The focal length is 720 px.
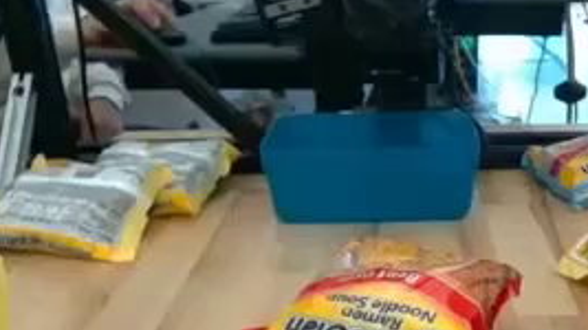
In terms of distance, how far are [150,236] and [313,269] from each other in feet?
0.53

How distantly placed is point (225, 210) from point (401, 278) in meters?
0.29

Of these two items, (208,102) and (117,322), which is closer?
(117,322)

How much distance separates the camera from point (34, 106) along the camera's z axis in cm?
76.1

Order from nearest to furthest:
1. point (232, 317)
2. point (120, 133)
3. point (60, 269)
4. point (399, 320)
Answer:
point (399, 320)
point (232, 317)
point (60, 269)
point (120, 133)

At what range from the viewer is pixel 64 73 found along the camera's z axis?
813mm

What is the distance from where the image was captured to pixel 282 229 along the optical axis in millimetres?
615

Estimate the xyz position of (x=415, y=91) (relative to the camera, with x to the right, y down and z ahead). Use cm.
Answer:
(12.2, -7.3, 71.5)

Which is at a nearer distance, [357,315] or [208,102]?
[357,315]

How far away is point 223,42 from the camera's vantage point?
4.022 ft

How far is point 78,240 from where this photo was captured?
0.58 meters

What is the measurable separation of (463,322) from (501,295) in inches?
1.37

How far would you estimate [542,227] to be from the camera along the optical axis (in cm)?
57.5

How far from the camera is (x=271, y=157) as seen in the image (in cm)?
60.3

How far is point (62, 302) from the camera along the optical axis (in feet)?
1.69

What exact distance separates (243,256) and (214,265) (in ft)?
0.08

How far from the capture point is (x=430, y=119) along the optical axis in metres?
0.65

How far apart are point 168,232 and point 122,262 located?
6.3 centimetres

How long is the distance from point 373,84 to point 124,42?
0.803 ft

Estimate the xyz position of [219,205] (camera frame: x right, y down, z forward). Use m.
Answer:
(-0.066, 0.039, 0.682)

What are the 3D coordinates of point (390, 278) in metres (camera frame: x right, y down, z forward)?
(0.056, 0.065, 0.402)

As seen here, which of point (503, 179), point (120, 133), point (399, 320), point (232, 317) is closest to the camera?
point (399, 320)
